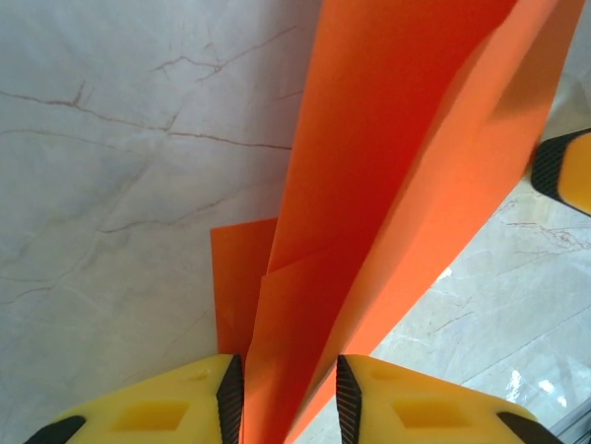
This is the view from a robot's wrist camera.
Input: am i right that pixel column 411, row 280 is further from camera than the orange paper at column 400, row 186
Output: Yes
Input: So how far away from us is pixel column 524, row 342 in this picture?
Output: 17.2 cm
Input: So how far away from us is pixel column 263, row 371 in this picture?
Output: 9.7 cm
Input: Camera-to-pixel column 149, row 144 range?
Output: 6.7 cm
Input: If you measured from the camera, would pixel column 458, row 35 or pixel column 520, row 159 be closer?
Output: Pixel column 458, row 35
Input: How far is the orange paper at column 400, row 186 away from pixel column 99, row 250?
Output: 6.7 cm
